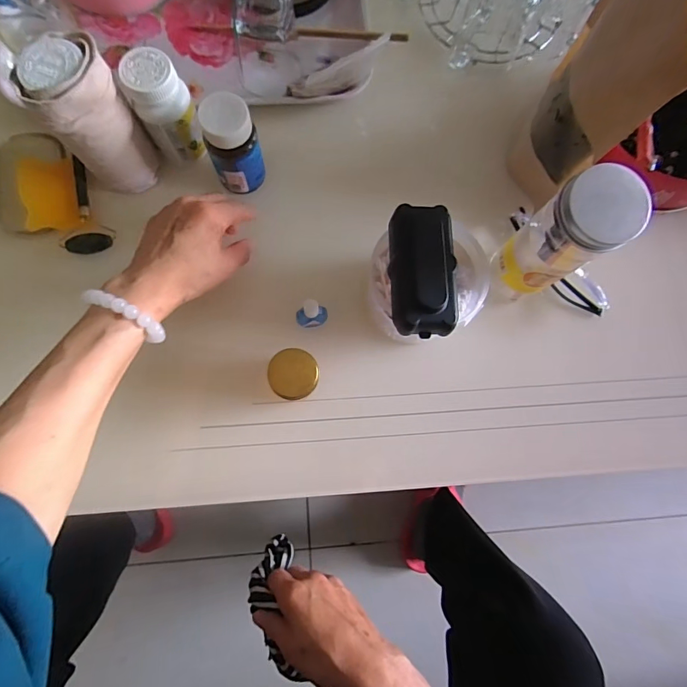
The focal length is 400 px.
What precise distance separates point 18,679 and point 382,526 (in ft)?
2.182

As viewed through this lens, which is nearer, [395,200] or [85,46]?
[85,46]

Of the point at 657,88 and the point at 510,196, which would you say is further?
the point at 510,196

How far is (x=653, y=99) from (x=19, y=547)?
0.471 m

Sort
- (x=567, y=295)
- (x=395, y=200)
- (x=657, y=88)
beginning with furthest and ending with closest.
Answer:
(x=395, y=200) → (x=567, y=295) → (x=657, y=88)

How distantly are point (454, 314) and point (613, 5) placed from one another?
26.1 centimetres

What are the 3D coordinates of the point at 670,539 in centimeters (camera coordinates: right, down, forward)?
(64.4, 38.5, 78.8)

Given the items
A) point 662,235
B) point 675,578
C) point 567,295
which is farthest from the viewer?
point 675,578

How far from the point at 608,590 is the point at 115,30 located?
1.207 m

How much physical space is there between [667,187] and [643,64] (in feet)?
0.536

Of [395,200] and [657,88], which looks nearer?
[657,88]

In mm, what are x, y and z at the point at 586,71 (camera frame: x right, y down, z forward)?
(195, -218, 321)

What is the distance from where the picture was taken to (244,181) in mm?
401

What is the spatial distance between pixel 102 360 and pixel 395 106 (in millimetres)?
449

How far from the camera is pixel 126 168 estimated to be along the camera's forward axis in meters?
0.382

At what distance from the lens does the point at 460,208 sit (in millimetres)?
495

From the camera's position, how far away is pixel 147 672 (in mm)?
684

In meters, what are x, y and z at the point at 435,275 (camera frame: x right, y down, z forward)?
(0.071, -0.052, 0.308)

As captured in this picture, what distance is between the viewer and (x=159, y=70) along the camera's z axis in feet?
1.092

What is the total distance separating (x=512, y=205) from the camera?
1.465 ft

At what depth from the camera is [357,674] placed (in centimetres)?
29.6

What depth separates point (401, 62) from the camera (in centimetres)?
48.3

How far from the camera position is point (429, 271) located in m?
0.308
